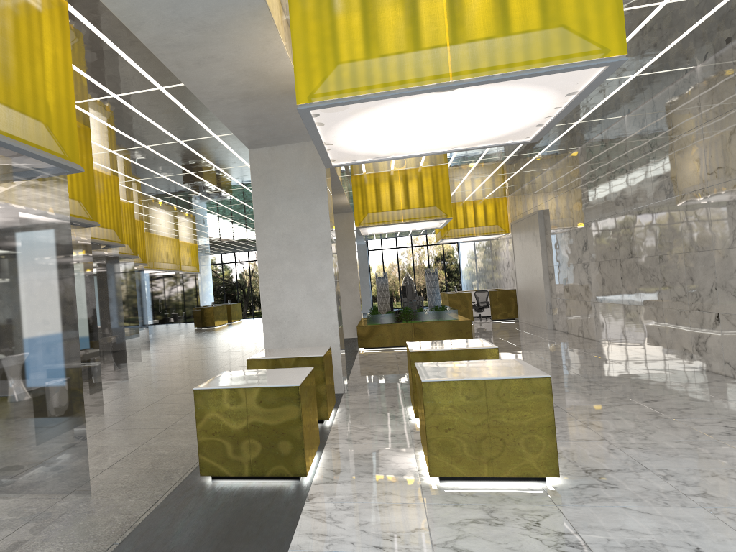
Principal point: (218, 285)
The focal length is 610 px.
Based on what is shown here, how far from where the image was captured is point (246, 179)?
64.7 feet

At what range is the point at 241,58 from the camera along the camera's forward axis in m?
8.16

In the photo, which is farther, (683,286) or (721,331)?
(683,286)

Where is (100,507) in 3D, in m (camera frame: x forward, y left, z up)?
(6.80, 1.32, -2.46)

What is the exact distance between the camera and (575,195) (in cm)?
1944

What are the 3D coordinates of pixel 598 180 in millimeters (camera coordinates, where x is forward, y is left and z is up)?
(17339, -10735, 2976)

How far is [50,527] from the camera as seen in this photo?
6.30 meters

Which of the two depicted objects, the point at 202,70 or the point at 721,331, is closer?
the point at 202,70

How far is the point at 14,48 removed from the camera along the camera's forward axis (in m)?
6.24

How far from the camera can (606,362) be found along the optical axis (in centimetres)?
1430

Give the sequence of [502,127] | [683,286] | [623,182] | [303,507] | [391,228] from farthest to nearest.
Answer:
[391,228], [623,182], [683,286], [502,127], [303,507]

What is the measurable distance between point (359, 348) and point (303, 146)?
34.8 ft

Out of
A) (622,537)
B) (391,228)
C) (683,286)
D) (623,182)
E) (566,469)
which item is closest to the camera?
(622,537)

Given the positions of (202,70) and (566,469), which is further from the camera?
(202,70)

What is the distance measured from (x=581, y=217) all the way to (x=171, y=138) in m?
13.3

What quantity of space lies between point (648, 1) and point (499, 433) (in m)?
6.69

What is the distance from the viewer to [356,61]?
20.6 feet

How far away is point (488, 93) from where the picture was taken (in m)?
6.47

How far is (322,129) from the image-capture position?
739cm

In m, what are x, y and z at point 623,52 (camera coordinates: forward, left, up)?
(5.66, -3.74, 2.15)

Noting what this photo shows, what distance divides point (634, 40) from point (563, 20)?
577 centimetres

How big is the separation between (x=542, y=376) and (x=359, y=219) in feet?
47.5

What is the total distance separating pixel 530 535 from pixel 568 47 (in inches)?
175
